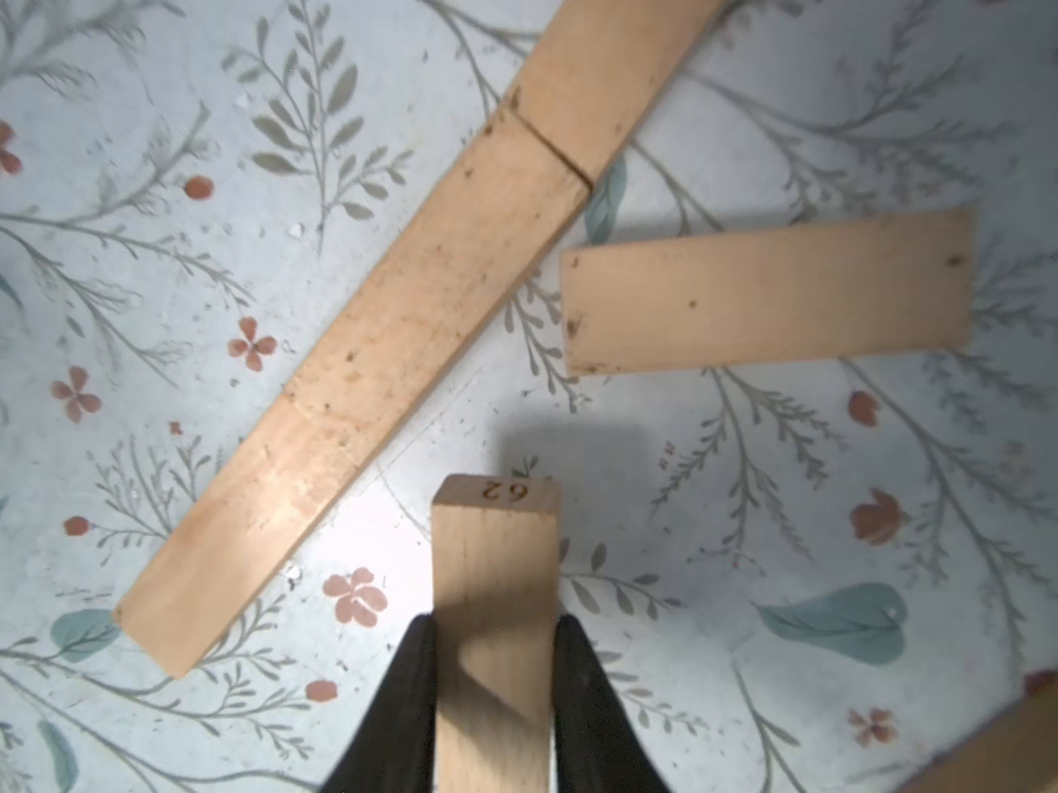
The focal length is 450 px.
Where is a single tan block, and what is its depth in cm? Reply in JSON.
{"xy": [764, 293], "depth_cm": 8.7}
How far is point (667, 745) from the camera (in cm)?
11.5
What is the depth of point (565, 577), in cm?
11.3
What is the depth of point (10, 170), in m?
0.118
